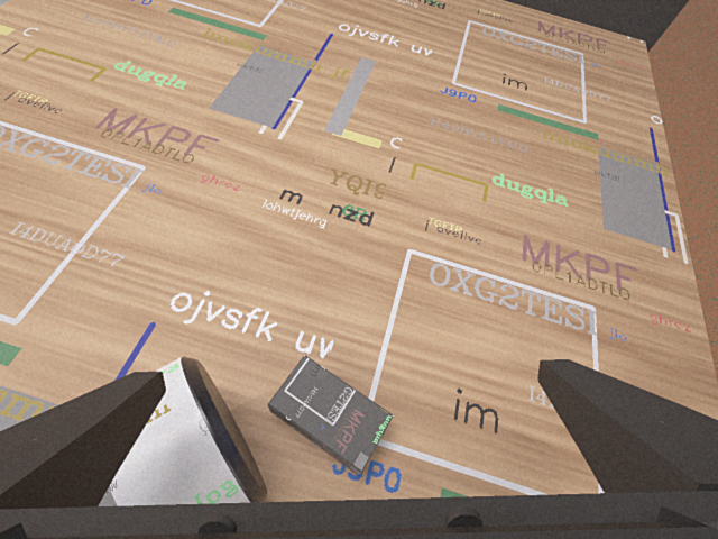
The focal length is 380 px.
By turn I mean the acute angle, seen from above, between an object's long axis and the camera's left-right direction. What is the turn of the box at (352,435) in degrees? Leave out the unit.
32
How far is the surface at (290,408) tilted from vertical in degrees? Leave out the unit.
90
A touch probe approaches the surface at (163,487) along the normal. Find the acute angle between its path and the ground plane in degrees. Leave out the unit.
70
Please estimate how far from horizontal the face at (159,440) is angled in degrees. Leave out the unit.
3
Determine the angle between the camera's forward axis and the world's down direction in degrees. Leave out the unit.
31
